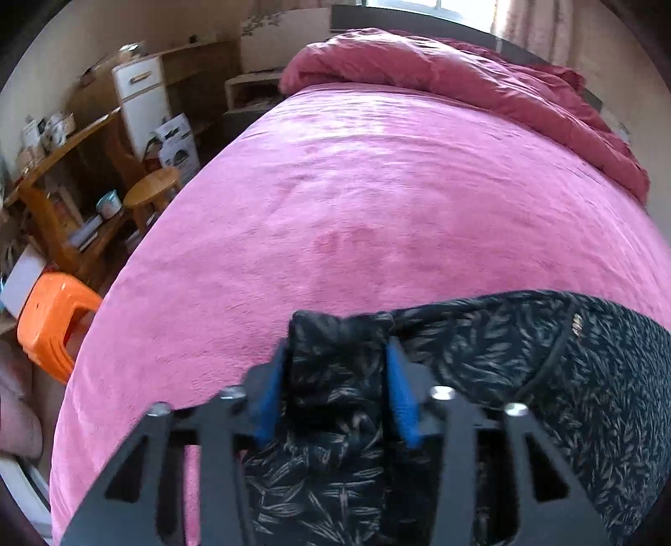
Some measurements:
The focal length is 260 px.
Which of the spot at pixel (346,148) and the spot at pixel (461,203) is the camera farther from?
spot at pixel (346,148)

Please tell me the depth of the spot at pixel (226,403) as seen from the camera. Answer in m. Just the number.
0.068

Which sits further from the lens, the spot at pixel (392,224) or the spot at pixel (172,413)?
spot at pixel (392,224)

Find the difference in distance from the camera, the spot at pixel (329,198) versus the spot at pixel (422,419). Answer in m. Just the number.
0.116

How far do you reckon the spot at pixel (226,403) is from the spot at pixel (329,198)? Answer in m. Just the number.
0.154

